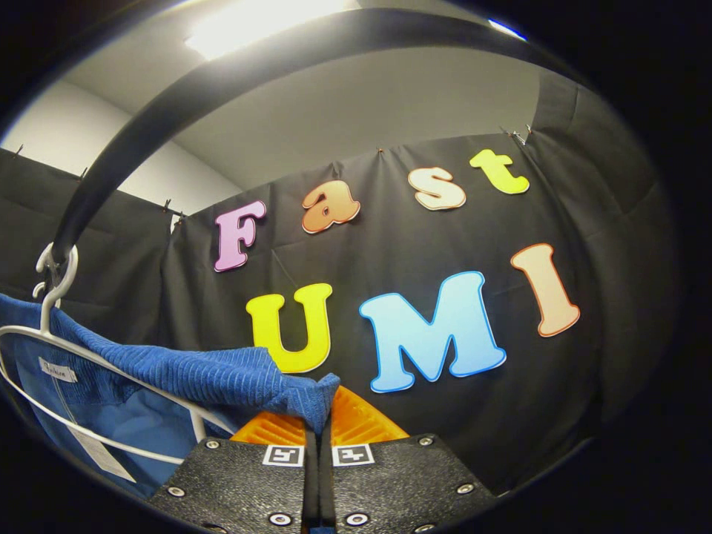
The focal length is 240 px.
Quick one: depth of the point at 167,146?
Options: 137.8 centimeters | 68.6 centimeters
137.8 centimeters
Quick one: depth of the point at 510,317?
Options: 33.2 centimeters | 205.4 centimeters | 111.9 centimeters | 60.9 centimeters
60.9 centimeters
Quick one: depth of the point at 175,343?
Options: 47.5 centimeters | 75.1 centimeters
75.1 centimeters
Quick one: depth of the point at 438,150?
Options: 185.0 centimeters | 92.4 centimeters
92.4 centimeters
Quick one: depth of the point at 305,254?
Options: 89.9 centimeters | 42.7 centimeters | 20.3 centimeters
89.9 centimeters
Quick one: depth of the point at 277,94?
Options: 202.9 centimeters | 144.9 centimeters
144.9 centimeters
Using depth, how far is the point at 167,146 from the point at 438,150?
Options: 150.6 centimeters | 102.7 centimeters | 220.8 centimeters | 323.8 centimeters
220.8 centimeters
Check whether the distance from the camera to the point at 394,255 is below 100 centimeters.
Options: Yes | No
Yes
